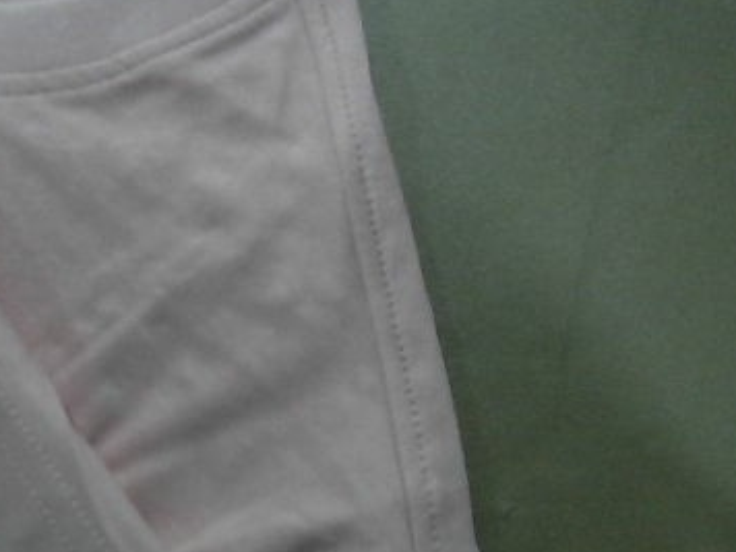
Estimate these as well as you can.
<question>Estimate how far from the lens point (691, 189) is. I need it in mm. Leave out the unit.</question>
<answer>192</answer>
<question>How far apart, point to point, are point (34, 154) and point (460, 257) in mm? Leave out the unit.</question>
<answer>92</answer>
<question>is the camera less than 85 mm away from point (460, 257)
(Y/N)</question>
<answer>N</answer>
